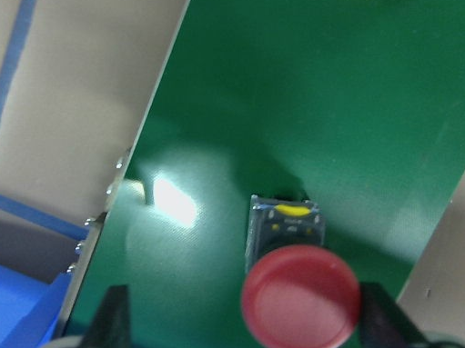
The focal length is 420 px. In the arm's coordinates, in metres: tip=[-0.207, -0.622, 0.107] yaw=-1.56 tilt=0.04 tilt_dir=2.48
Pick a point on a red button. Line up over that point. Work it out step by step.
Red button: pixel (300, 302)
Where the gripper would land: (240, 299)
Offset right in the picture ≈ 0.021 m
Offset up in the picture ≈ 0.004 m
Picture right, in the arm's axes = (cos(yaw), sin(yaw)) = (cos(-1.56), sin(-1.56)) = (0.011, -1.000)
Picture up, in the arm's axes = (-sin(yaw), cos(yaw)) = (1.000, 0.011)
Move = offset right · picture right + offset up · picture up = 0.021 · (0.011, -1.000) + 0.004 · (1.000, 0.011) = (0.004, -0.021) m
New position = tip + move = (-0.207, -0.622) + (0.004, -0.021) = (-0.203, -0.643) m
Distance to move = √(0.004² + (-0.021)²) = 0.021 m
Lined up already (within 0.02 m)? 0.021 ≥ 0.02, so no
